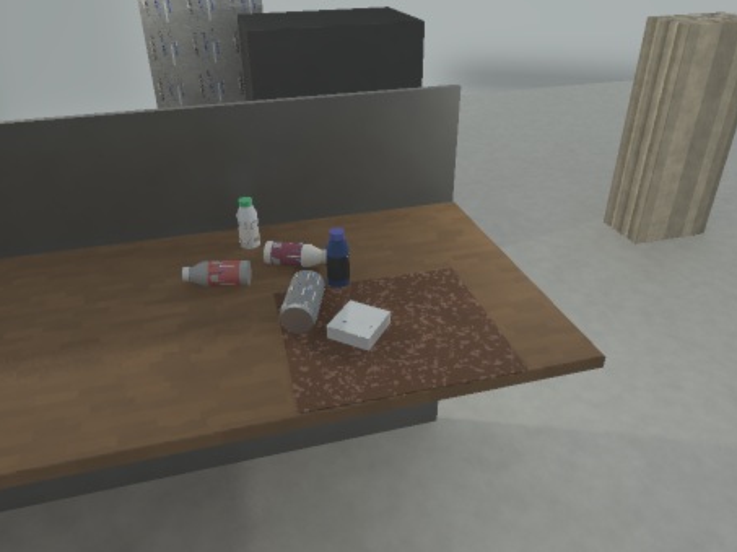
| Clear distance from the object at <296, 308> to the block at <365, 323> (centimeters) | 2 |
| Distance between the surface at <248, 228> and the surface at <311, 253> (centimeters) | 18 |
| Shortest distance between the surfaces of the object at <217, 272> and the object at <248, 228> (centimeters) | 12 |
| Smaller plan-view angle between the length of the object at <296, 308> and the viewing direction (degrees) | 5 |
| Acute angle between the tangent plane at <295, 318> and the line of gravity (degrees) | 0 |
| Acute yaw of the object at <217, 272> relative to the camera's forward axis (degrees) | 88 |
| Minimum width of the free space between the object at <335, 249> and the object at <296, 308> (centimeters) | 4 |
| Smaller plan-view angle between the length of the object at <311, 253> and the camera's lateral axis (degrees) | 10 |
